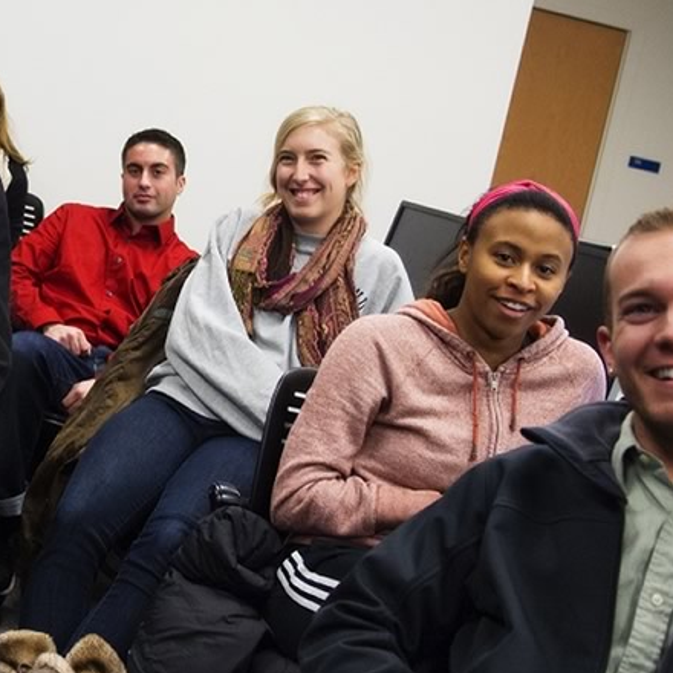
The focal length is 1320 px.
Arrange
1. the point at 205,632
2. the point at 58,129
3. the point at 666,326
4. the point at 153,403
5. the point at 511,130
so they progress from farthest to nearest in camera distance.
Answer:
1. the point at 511,130
2. the point at 58,129
3. the point at 153,403
4. the point at 205,632
5. the point at 666,326

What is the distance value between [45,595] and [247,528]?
0.70m

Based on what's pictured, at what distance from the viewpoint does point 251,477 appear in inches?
101

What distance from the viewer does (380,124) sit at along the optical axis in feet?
16.7

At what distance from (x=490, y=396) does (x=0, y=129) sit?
109 inches

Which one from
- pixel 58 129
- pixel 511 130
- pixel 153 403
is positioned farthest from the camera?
pixel 511 130

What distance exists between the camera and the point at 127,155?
12.7 feet

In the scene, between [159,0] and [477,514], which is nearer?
[477,514]

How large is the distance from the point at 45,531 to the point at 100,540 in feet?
0.82

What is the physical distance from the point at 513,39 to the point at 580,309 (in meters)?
2.31

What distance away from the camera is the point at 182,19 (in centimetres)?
483

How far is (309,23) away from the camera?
16.3 feet

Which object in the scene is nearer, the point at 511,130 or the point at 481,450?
the point at 481,450

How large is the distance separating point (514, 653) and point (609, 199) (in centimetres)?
674

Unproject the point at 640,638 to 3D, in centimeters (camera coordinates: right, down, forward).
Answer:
(29, 29, 128)

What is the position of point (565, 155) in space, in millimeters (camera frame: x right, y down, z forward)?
(1326, -1052, 7704)

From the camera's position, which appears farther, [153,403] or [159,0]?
[159,0]

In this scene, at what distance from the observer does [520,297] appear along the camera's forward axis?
2.10 metres

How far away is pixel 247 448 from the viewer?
2649mm

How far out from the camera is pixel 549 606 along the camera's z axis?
1332 millimetres

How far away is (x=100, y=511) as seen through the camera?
2.53 meters

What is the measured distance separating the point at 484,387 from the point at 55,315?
6.03 ft

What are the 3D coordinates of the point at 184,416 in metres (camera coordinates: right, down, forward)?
(-0.32, 0.17, 2.73)
